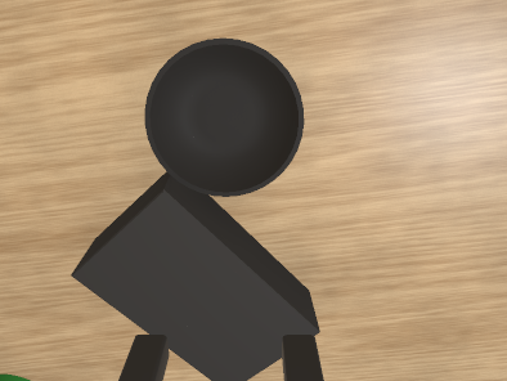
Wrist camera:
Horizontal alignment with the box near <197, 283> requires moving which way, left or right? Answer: left
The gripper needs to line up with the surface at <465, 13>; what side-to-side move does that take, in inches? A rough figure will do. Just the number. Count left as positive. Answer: -5
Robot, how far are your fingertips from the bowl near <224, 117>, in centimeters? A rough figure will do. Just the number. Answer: 15
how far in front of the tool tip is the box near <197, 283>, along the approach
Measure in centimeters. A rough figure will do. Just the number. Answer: 10
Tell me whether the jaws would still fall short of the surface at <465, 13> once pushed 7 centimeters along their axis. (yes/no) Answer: yes
